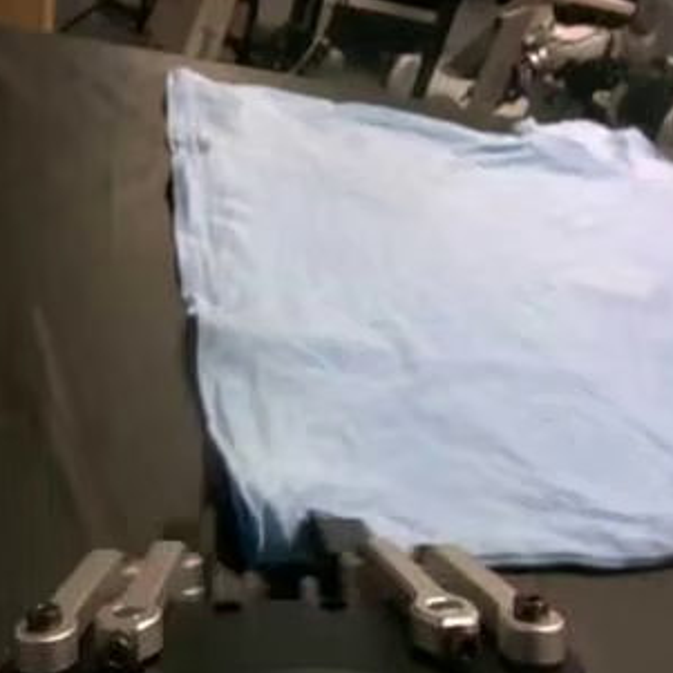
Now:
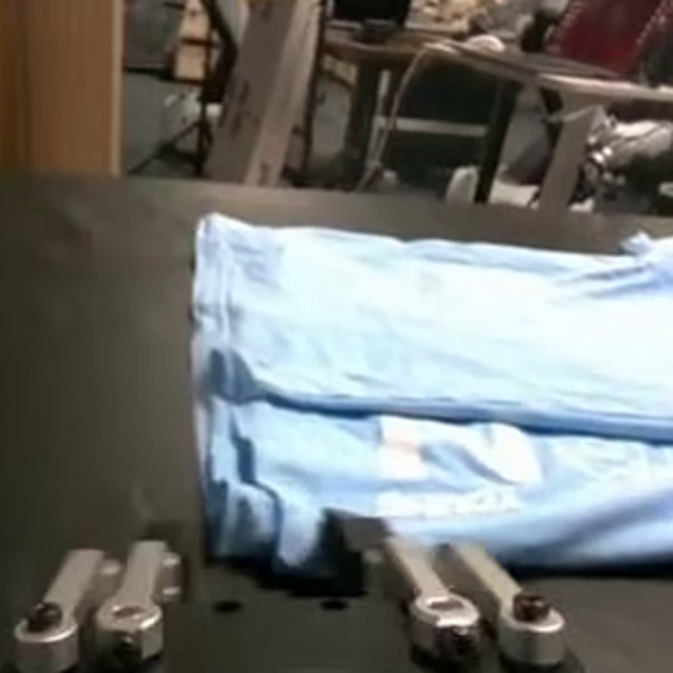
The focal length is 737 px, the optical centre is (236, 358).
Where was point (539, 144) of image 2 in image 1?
[483, 37]
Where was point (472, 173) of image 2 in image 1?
[416, 61]
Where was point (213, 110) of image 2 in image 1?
out of view
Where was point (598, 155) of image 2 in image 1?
[533, 55]
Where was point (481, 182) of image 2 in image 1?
[422, 72]
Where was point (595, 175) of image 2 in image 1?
[529, 76]
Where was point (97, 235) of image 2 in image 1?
[19, 90]
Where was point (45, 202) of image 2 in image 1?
out of view
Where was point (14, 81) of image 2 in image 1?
out of view
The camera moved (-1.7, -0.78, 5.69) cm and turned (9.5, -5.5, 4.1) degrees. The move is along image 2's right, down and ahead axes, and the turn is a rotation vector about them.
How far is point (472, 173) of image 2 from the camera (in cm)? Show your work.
Match in image 1: (416, 61)
Lens distortion: small
Corrected for the turn = (416, 61) rotated by (-9.5, 5.5, -4.1) degrees = (464, 175)
Shift in x = 464 - 472 = -8 px, too small to triangulate
Depth ≈ 309.5 cm
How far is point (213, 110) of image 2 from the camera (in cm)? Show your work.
Match in image 1: out of view, so can't triangulate
Depth ≈ 361.7 cm
